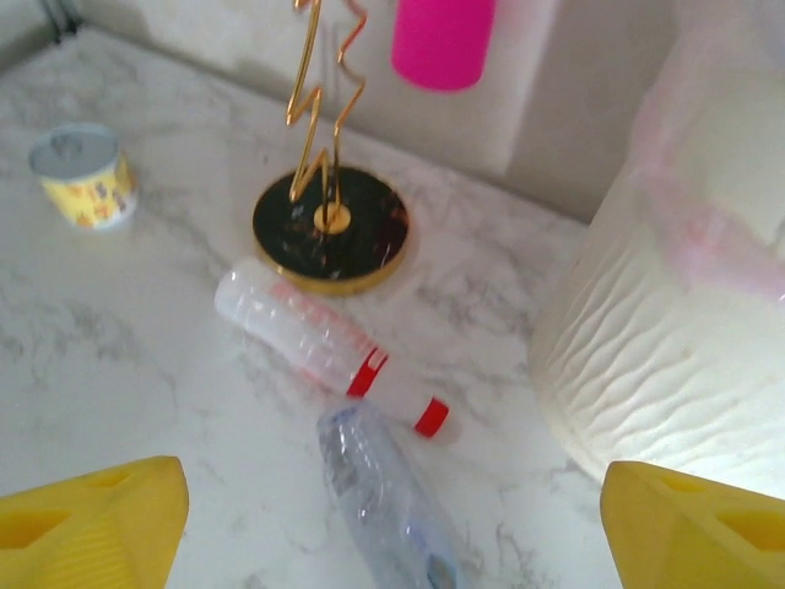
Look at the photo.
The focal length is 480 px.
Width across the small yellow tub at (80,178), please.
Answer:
Something like 7.4 cm.
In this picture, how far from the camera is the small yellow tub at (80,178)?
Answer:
41.7 cm or so.
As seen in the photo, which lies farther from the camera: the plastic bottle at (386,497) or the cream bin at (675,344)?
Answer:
The more distant is the plastic bottle.
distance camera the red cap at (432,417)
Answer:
The camera is 36.7 cm from the red cap at (432,417).
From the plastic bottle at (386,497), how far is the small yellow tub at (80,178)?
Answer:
approx 37.1 cm
